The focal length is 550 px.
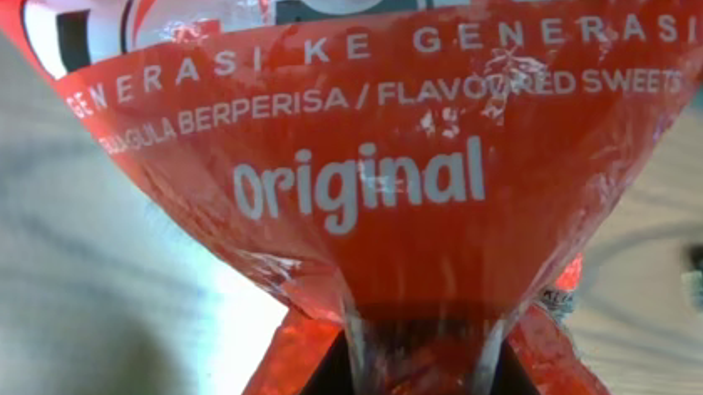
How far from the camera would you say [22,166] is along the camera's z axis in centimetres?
26.4

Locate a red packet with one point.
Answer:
(412, 116)

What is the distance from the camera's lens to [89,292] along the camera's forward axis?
0.286 m

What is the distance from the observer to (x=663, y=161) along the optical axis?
0.882 feet

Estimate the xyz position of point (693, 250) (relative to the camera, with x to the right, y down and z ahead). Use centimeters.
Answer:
(19.2, 3.0, 28.6)

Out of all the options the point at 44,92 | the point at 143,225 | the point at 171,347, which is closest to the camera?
the point at 44,92

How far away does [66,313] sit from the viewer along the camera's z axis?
0.950 feet

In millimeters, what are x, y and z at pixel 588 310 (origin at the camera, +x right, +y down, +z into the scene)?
(134, 64, 298)

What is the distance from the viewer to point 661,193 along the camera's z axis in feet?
0.900

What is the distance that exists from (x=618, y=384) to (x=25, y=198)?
0.332 meters

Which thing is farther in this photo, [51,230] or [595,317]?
[595,317]

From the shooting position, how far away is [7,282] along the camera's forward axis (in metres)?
0.283

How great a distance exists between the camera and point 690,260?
0.288 m

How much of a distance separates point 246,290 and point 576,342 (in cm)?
18.6

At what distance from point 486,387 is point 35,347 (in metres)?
0.288

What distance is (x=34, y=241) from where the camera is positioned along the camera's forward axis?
10.88 inches

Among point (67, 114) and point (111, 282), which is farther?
point (111, 282)

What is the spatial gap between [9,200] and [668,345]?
358 millimetres
